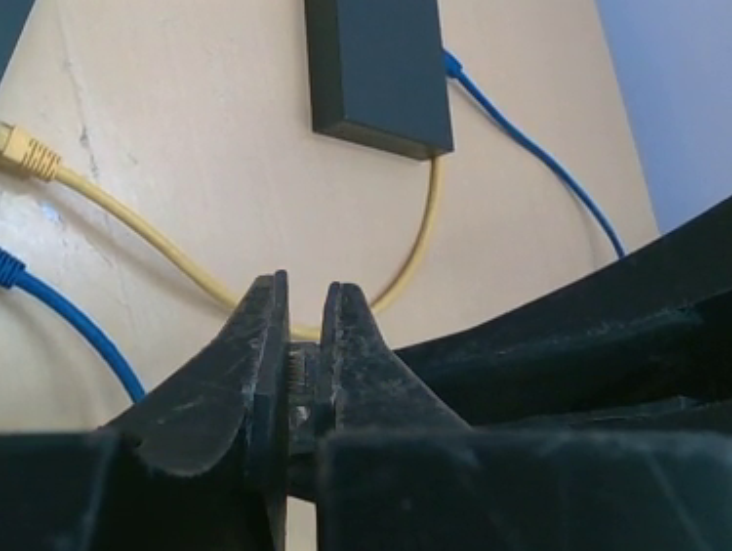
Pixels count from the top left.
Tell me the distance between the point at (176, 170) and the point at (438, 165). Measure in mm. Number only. 204
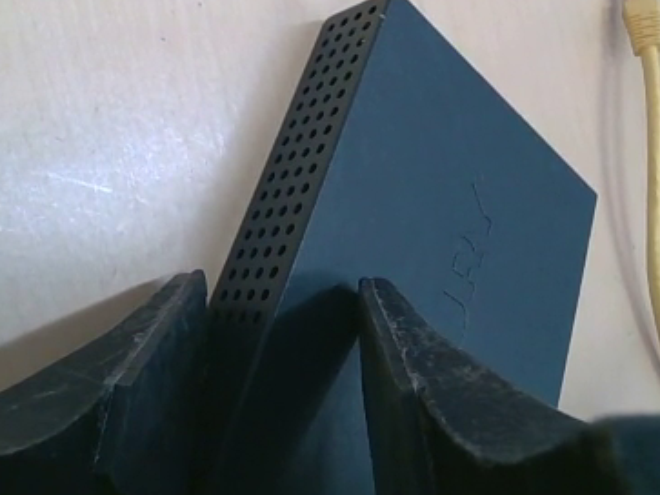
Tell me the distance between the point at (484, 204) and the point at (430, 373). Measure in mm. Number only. 96
